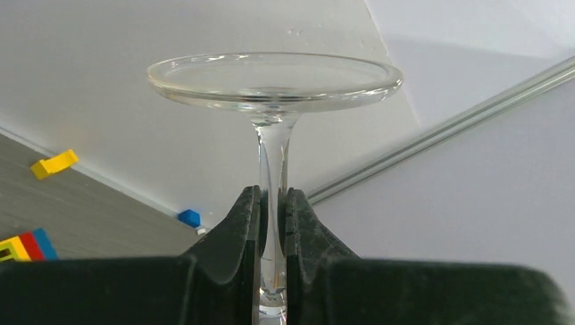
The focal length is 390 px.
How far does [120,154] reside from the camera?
72.3cm

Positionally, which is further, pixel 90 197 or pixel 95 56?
pixel 90 197

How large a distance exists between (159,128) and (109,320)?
0.71 metres

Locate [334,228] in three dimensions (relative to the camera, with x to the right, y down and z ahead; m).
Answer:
(0.113, 0.159, 0.948)

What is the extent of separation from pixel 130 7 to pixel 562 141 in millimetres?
844

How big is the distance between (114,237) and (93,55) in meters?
0.33

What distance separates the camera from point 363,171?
3.126 feet

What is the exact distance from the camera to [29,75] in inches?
21.80

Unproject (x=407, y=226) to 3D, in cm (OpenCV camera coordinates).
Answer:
(26.5, 14.1, 86.5)

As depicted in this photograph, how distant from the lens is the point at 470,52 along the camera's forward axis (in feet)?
2.48

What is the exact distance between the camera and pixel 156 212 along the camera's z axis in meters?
0.84

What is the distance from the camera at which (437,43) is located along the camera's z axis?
71.4cm

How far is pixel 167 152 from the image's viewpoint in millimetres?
752

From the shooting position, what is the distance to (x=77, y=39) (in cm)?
53.2

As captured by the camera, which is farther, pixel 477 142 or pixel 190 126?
pixel 477 142

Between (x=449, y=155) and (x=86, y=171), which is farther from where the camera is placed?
(x=449, y=155)

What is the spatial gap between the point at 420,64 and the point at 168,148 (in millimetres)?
515

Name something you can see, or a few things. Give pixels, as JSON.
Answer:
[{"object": "stem", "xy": [272, 179]}]
